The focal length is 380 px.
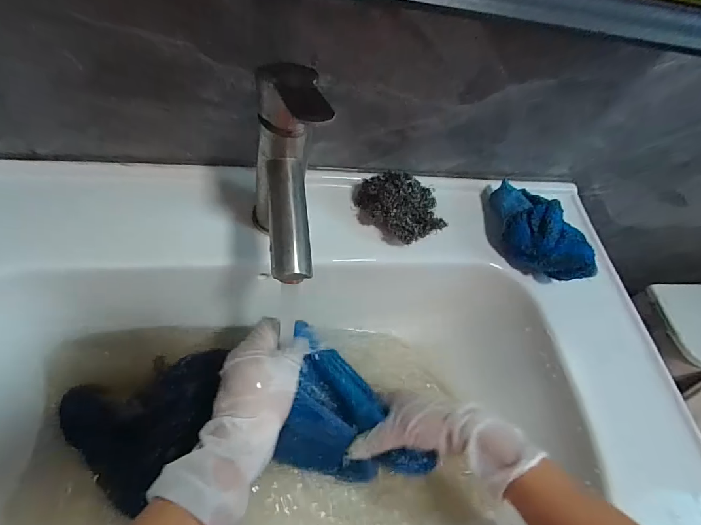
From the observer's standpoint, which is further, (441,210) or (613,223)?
(613,223)

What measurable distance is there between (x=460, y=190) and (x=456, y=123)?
99 mm

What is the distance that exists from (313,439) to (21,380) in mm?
320

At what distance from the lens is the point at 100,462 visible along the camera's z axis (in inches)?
13.95

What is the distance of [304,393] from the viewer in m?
0.350

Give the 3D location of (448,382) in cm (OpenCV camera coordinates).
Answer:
(12.1, 15.0, 47.5)

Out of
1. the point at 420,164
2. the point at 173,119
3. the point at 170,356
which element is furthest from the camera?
the point at 420,164

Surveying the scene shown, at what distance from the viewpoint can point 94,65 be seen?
0.313m

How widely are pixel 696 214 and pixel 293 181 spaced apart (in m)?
0.790

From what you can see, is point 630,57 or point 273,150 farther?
point 630,57

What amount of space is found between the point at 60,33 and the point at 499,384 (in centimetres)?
53.6

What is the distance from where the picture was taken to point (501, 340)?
453 mm

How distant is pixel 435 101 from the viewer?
400mm

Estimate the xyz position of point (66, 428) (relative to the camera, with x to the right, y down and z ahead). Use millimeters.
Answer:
(-277, 162, 354)

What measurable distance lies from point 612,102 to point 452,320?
0.962ft

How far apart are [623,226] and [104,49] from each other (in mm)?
822

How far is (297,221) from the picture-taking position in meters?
0.291

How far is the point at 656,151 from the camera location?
530mm

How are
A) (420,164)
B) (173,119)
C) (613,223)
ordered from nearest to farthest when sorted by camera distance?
(173,119) → (420,164) → (613,223)

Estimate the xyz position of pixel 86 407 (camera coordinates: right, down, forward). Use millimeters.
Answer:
(-266, 147, 369)

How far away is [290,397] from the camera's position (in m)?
0.308

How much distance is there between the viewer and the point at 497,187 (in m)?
0.496

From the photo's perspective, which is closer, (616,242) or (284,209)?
(284,209)
